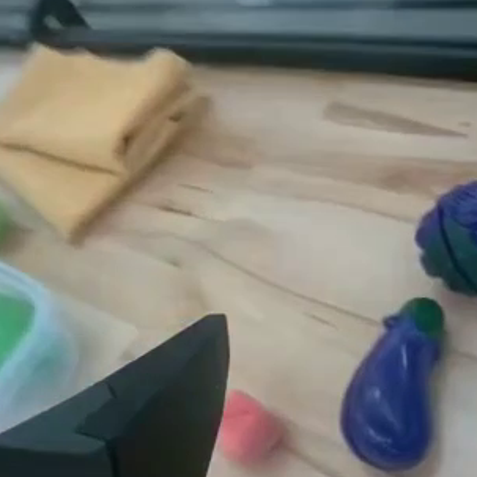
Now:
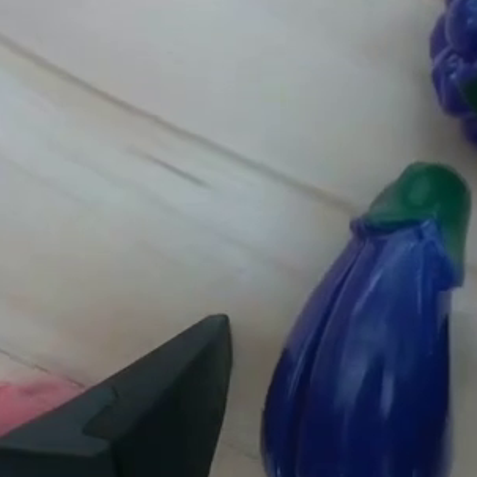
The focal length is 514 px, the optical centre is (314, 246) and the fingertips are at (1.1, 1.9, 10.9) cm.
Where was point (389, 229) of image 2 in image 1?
[395, 324]
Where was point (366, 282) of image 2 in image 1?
[381, 349]
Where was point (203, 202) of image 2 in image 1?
[329, 331]
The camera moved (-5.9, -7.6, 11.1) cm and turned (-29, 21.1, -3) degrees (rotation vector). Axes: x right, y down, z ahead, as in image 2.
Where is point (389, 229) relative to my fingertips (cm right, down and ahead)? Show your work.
Match in image 1: (395, 324)
Lens distortion: small
Without the rotation = (395, 324) rotated by (29, -21.1, 3) degrees = (201, 50)
Disparity in x = 201 - 389 = -188 px
Pixels from centre = 201 - 314 = -113 px
Depth = (focal length * move right - pixels from centre * move ahead) / disparity = (514 * (-5.9) - (-113) * 11.1) / (-188) = (-3032.6 - (-1254.3)) / (-188) = -1778.3 / (-188) = 9.5 cm
Right of the camera = (x - centre x) * depth / focal length = (389 - 314) * 9.5 / 514 = 1.4 cm
Down from the camera = (y - centre y) * depth / focal length = (229 - 246) * 9.5 / 514 = -0.3 cm
From the fingertips = (right, down, depth) - fingertips = (1.4, -0.3, 9.5) - (1.1, 1.9, 10.9) = (0.3, -2.2, -1.4) cm
Between the fingers? no
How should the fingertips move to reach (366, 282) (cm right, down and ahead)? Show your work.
Match in image 1: (381, 349)
Lens distortion: small
Without the rotation = (381, 349) rotated by (29, -21.1, 3) degrees = (185, 77)
Disparity in y = 77 - 282 = -205 px
Pixels from centre = 77 - 246 = -169 px
Depth = (focal length * move down - pixels from centre * move ahead) / disparity = (514 * (-7.6) - (-169) * 11.1) / (-205) = (-3906.4 - (-1875.9)) / (-205) = -2030.5 / (-205) = 9.9 cm
Right of the camera = (x - centre x) * depth / focal length = (366 - 314) * 9.9 / 514 = 1.0 cm
Down from the camera = (y - centre y) * depth / focal length = (282 - 246) * 9.9 / 514 = 0.7 cm
From the fingertips = (right, down, depth) - fingertips = (1.0, 0.7, 9.9) - (1.1, 1.9, 10.9) = (-0.1, -1.2, -1.0) cm
Between the fingers? maybe
